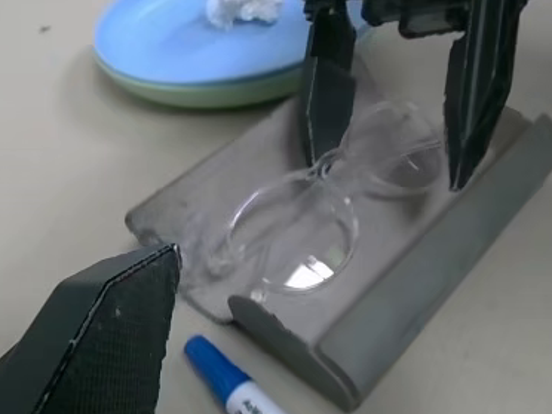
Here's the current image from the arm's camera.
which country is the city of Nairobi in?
Kenya
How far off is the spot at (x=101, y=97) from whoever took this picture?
39.1 cm
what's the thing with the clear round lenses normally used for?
Glasses are worn over the eyes, usually to help someone see better.
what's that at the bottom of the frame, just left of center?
It's a marker pen with a blue cap and a white body.
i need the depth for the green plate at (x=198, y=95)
33.2 cm
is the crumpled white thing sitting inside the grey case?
No, it's on the blue plate.
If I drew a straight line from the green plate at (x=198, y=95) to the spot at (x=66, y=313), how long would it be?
27.0 cm
